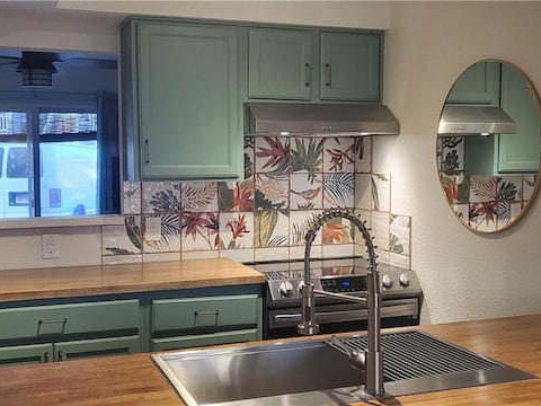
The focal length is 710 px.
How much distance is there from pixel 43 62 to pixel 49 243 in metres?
0.88

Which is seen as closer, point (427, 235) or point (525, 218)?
point (525, 218)

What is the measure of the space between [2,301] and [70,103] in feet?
3.83

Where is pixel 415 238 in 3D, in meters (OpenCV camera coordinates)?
(0.70, 0.17, 3.44)

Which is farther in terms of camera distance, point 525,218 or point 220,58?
point 220,58

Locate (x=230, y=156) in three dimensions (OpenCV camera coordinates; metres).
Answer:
(-0.19, -0.22, 3.43)

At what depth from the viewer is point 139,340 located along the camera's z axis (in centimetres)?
305

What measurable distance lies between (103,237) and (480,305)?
71.7 inches

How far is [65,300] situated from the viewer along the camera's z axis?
294 centimetres

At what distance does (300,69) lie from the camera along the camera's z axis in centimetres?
353

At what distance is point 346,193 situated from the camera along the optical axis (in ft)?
13.2

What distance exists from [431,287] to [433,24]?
47.8 inches

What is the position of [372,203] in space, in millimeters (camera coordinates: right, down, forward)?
(552, 3, 3858)

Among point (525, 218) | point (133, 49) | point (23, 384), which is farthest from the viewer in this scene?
point (133, 49)

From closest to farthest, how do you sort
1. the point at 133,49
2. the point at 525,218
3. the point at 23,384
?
the point at 23,384, the point at 525,218, the point at 133,49

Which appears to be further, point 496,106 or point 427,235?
point 427,235

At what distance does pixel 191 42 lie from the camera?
3334 mm

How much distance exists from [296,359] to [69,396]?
29.1 inches

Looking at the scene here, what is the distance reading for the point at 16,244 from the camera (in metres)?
3.41

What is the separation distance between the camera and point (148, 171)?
3.29m

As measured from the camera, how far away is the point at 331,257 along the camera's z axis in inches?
157

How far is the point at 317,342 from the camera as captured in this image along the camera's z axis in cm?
221

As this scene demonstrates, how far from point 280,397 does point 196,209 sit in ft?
6.86
